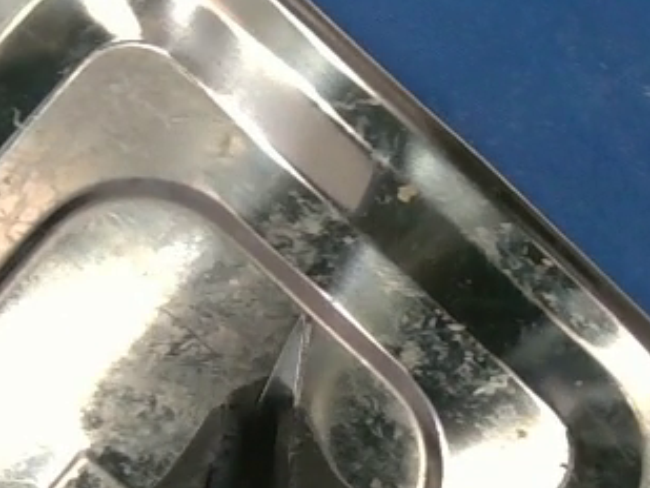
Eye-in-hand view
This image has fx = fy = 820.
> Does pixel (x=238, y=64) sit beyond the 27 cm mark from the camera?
no
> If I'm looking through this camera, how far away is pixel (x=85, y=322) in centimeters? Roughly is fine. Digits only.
14
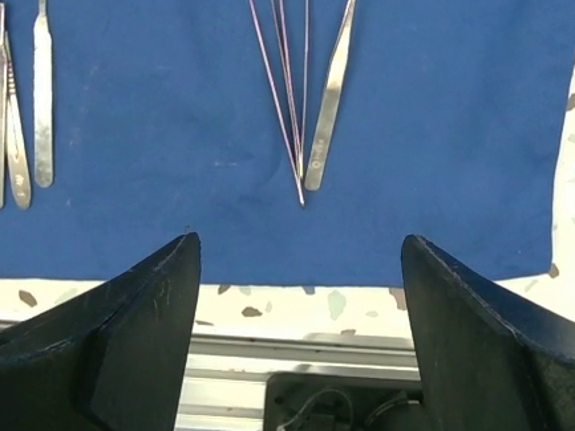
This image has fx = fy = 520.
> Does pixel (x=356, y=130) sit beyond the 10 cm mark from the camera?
yes
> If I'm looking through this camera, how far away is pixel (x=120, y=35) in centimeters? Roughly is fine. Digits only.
30
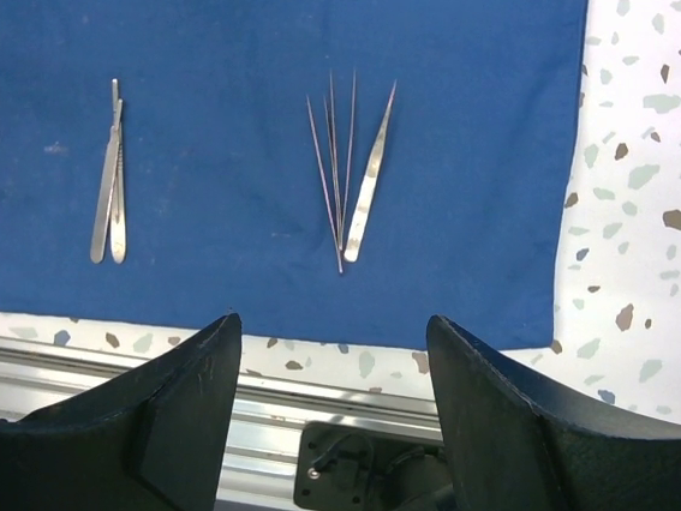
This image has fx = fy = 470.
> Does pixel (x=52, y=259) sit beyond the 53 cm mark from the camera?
no
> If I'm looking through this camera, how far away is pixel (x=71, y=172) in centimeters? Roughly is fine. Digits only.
36
